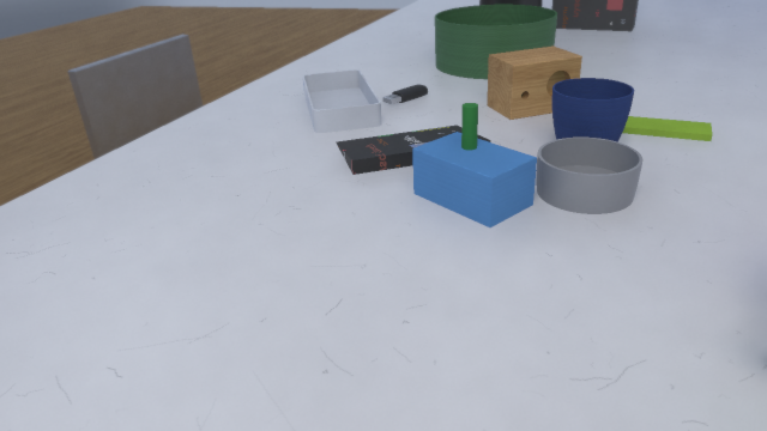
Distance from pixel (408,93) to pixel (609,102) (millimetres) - 201 millimeters
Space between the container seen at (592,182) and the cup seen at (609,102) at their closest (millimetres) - 13 millimeters
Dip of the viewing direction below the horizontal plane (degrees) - 28°
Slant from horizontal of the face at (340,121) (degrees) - 90°
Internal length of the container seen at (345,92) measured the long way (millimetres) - 111 millimeters
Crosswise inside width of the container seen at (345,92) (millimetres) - 52 millimeters
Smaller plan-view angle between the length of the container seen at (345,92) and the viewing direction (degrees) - 10°
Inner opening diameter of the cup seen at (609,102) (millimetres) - 49 millimeters
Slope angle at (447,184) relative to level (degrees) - 90°
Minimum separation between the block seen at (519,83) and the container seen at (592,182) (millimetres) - 107 millimeters
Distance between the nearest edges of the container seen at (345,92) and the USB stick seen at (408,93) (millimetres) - 11 millimeters
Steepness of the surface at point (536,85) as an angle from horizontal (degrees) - 90°
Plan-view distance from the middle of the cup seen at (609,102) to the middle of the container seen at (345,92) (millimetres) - 217 millimeters
